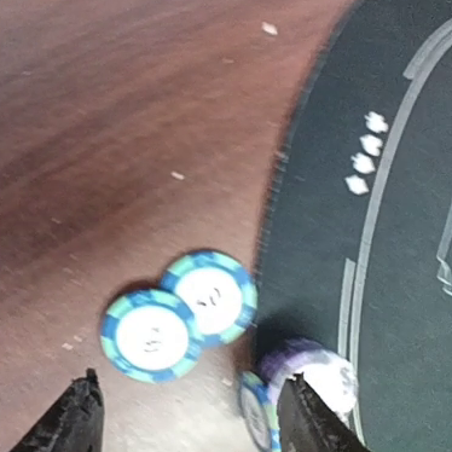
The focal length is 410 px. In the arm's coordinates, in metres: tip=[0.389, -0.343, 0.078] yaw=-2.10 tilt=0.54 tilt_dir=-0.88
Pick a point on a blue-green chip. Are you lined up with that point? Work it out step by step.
Blue-green chip: pixel (152, 337)
Spot straight below the gripper: (161, 333)
Offset right in the picture ≈ -0.003 m
Offset up in the picture ≈ -0.002 m
Picture right, in the arm's axes = (cos(yaw), sin(yaw)) = (cos(-2.10), sin(-2.10)) = (-0.505, -0.863)
Picture up, in the arm's axes = (-sin(yaw), cos(yaw)) = (0.863, -0.505)
Move = offset right · picture right + offset up · picture up = -0.003 · (-0.505, -0.863) + (-0.002) · (0.863, -0.505) = (0.000, 0.004) m
Target = tip + move = (0.389, -0.343) + (0.000, 0.004) = (0.389, -0.339) m
Distance to move = √(0.000² + 0.004²) = 0.004 m
Lined up (within 0.02 m)? 0.004 < 0.02, so yes
